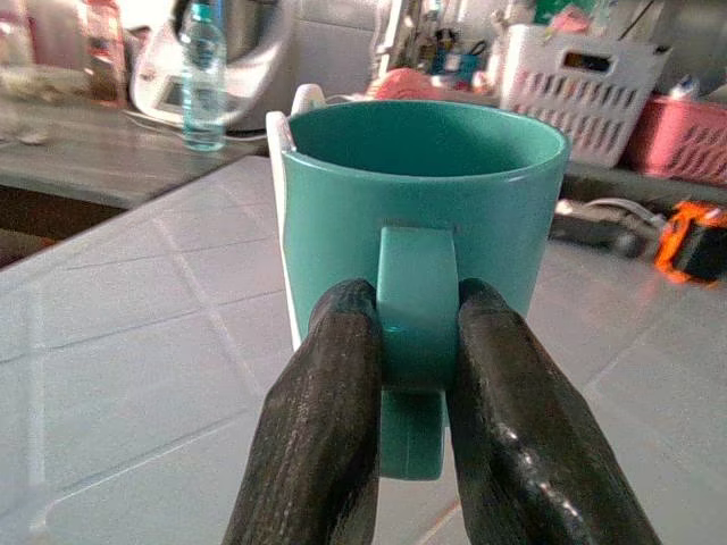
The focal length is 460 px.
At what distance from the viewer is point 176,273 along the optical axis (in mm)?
400

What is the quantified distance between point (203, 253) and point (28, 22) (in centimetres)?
102.5

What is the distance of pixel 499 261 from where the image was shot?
10.9cm

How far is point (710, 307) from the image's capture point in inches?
20.68

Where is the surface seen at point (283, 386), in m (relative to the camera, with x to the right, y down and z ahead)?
(-0.011, 0.017, 0.065)

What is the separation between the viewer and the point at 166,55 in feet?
3.22

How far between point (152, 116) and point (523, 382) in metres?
1.03

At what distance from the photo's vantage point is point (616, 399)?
33.7cm

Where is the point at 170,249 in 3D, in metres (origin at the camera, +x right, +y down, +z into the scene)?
(-0.185, -0.015, 0.444)

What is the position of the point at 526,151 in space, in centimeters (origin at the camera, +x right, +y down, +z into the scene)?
(5.5, -3.8, 15.4)

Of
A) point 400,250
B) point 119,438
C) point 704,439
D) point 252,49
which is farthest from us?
point 252,49

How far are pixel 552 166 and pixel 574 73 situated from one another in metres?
0.74

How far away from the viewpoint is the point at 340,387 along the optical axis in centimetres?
6.3

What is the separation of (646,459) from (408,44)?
815mm

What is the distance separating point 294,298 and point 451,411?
0.230ft

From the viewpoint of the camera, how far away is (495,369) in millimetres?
65

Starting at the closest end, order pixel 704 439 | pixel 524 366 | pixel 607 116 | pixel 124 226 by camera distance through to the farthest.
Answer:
pixel 524 366
pixel 704 439
pixel 124 226
pixel 607 116

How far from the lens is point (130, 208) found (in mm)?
572

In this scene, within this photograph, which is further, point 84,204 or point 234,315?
point 84,204

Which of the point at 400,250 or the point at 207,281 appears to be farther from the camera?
the point at 207,281

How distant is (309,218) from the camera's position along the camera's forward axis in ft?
0.37

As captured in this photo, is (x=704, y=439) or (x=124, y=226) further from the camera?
(x=124, y=226)

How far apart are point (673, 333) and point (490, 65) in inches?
24.84
